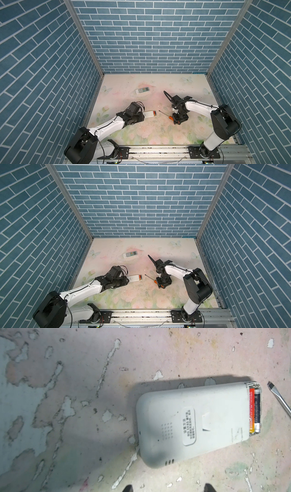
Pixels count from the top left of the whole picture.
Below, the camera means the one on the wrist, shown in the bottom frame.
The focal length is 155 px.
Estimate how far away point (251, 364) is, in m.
0.172
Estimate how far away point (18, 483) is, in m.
0.094
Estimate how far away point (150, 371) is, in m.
0.124
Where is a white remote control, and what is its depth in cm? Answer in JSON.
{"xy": [191, 422], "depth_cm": 12.6}
